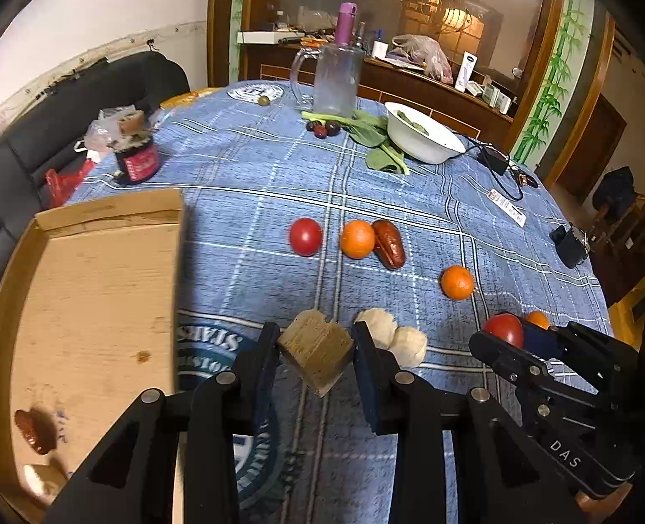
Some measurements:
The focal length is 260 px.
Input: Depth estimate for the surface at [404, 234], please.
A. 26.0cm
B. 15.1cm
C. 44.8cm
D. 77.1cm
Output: A.
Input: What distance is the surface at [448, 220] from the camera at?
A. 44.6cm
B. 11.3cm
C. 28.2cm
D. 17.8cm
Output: C.
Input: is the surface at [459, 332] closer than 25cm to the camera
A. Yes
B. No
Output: A.
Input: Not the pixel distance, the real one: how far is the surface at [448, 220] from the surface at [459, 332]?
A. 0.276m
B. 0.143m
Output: B.
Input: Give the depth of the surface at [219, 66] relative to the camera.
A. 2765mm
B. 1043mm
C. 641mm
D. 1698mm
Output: B.
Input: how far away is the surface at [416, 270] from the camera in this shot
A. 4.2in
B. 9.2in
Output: B.
